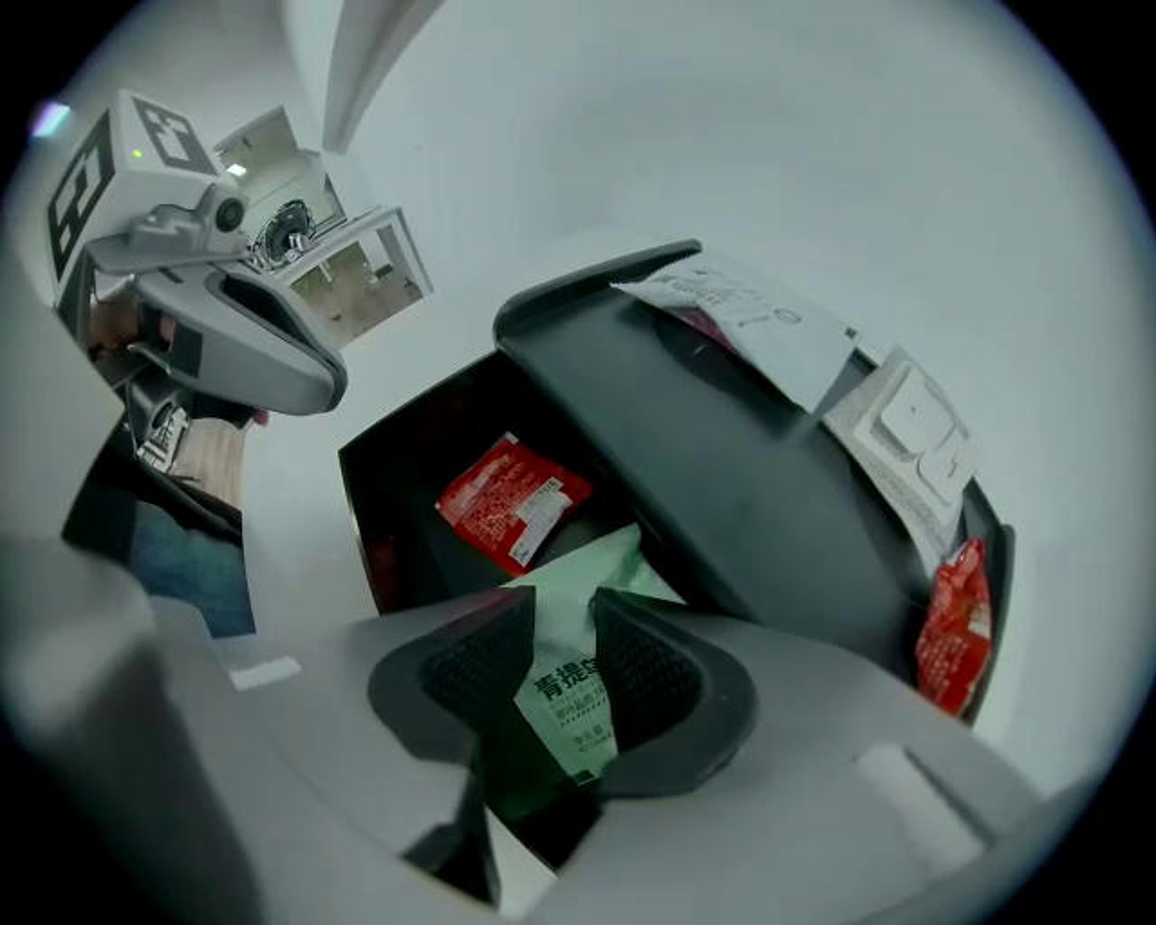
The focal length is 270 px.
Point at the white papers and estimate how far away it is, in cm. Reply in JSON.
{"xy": [741, 304], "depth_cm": 9.7}
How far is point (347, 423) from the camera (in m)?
0.197
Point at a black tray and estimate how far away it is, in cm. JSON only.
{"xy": [723, 470], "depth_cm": 7.5}
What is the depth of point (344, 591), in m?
0.132
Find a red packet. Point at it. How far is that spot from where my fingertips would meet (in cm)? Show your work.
Where the fingertips would meet: pixel (556, 585), depth: about 10.7 cm
Red packet: pixel (512, 501), depth: about 13.1 cm
Forward = object depth - fingertip depth = 13.1 - 10.7 = 2.4 cm
Right of the fingertips: about -2.3 cm
Down from the fingertips: about -3.1 cm
Total distance = sqrt(forward^2 + right^2 + down^2) = sqrt(2.4^2 + (-2.3)^2 + (-3.1)^2) = 4.5 cm
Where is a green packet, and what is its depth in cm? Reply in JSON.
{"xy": [575, 696], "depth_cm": 9.4}
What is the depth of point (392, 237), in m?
1.288
